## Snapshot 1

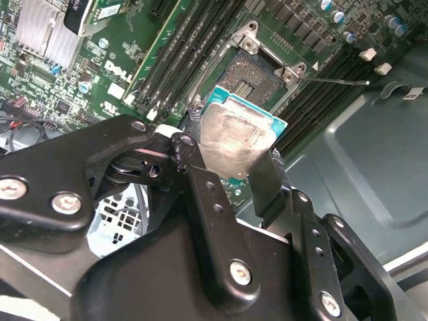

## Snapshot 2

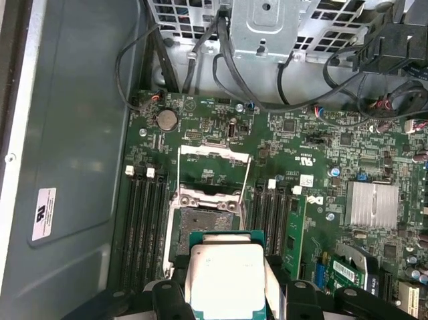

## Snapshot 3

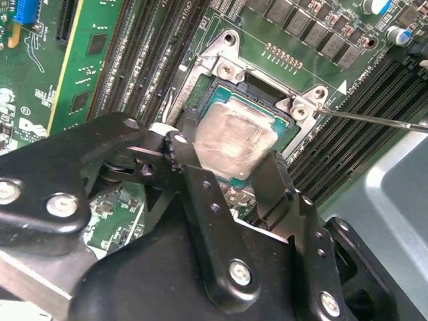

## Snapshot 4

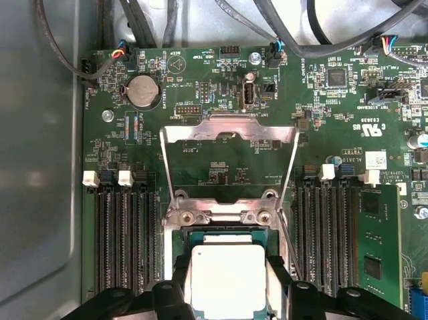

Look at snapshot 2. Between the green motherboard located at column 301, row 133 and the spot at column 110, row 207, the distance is 20.2 centimeters.
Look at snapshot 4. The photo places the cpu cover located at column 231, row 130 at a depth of 16.6 centimeters.
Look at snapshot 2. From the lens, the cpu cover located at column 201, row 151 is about 26.7 centimeters away.
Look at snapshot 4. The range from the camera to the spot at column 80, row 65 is 16.8 centimeters.
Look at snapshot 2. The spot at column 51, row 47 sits 14.4 centimeters from the camera.
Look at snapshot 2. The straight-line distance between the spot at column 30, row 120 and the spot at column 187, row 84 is 17.6 centimeters.
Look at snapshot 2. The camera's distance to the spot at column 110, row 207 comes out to 25.5 centimeters.
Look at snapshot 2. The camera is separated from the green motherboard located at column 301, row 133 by 26.7 centimeters.
